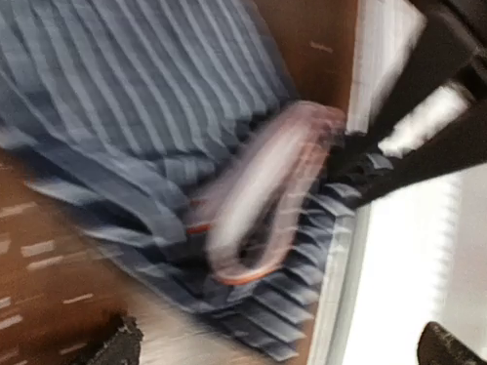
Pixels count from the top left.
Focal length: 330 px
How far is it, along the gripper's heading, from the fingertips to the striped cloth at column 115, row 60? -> Looks like 0.032 metres.
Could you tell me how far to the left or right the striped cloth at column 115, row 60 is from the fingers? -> Roughly 0.050 metres to the left.
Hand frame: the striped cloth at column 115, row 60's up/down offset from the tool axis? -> That's 0.082 metres up, gripper frame.
